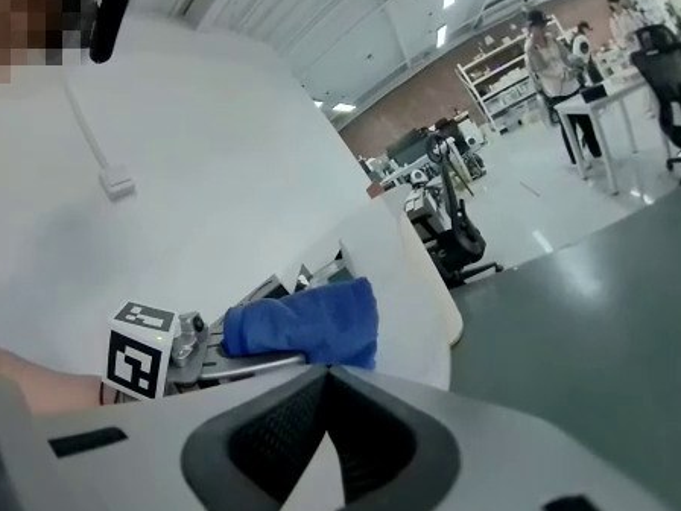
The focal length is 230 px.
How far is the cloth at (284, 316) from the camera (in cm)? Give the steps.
True size ≈ 16.2 cm
Opposite edges: (228, 311), (378, 325)
Size in pixels = sqrt((378 - 228)^2 + (325 - 311)^2) = 151 px
Distance = focal length * true size / size in pixels = 230 * 16.2 / 151 = 24.7 cm
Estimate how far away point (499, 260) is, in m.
1.619
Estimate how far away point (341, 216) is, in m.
1.472
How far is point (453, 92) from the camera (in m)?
4.134
